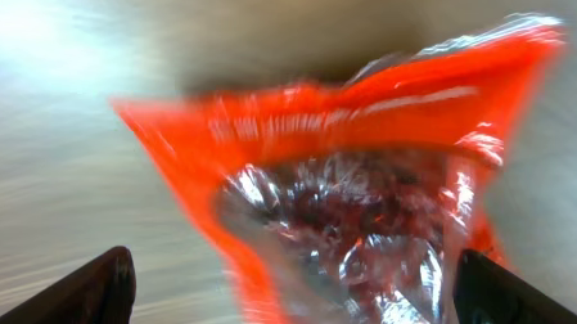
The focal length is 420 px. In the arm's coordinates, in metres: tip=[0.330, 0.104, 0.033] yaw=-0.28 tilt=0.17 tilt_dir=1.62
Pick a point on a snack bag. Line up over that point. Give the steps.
Snack bag: at (328, 178)
Where the gripper would land: (300, 195)
Offset right in the image ≈ 0.009 m
Offset up in the image ≈ 0.006 m
Image right, in the arm's axes = (cos(yaw), sin(yaw)) = (cos(-0.28), sin(-0.28)) = (0.961, -0.276)
Image up, in the arm's axes = (-sin(yaw), cos(yaw)) = (0.276, 0.961)
Move = offset right × image right + offset up × image up = 0.009 × (0.961, -0.276) + 0.006 × (0.276, 0.961) = (0.010, 0.003) m
Goal = tip + move = (0.330, 0.104) + (0.010, 0.003) = (0.340, 0.107) m
Distance to move = √(0.010² + 0.003²) = 0.010 m
Lined up already (within 0.02 m)? 0.010 < 0.02, so yes
